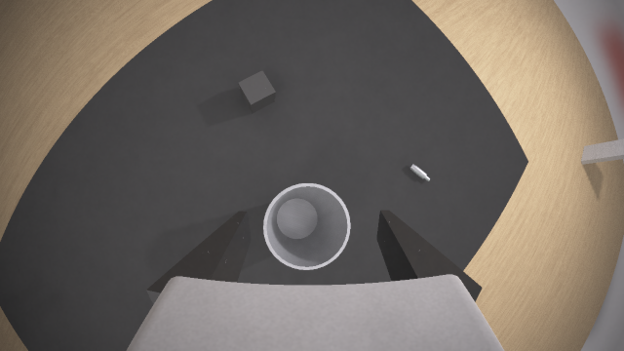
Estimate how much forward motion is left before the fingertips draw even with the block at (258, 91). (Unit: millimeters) Approximately 203 mm.
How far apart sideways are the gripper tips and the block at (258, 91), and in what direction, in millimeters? It comes to 66 mm to the left.
